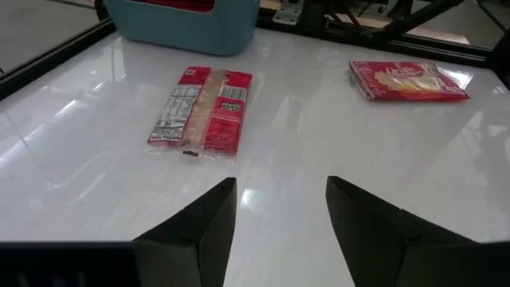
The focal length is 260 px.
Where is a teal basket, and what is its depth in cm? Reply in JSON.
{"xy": [215, 32], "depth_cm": 40.5}
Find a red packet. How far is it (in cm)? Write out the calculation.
Location: (390, 80)
Endpoints: (354, 80), (453, 82)
Size in pixels = √((453 - 354)² + (82 - 80)²) = 99 px
Real size ≈ 16.6 cm
Distance = focal length · real size / size in pixels = 260 · 16.6 / 99 = 43.6 cm
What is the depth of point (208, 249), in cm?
6.7
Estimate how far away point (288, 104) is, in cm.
37.0
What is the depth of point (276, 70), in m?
0.43
